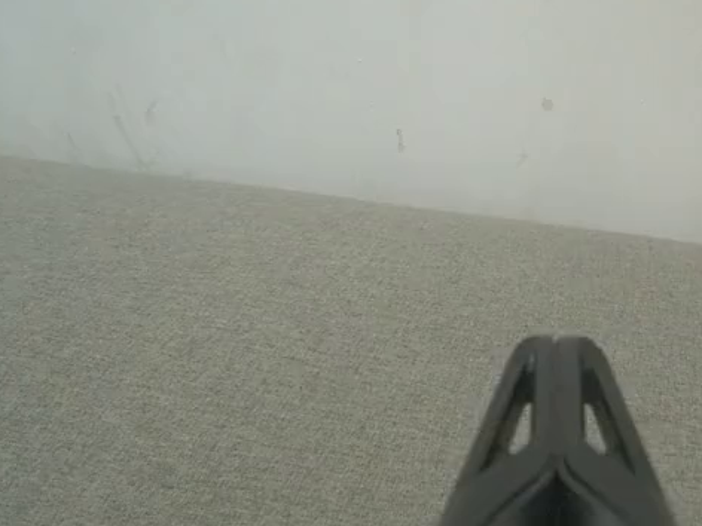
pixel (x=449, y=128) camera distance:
614 mm
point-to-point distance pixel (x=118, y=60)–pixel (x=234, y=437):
481 mm
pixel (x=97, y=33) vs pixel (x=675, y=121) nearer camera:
Pixel (x=675, y=121)
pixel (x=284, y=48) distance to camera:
633 mm
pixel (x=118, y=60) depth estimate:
705 mm
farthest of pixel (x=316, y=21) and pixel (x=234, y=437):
Pixel (x=316, y=21)
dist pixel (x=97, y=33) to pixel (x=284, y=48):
171 mm
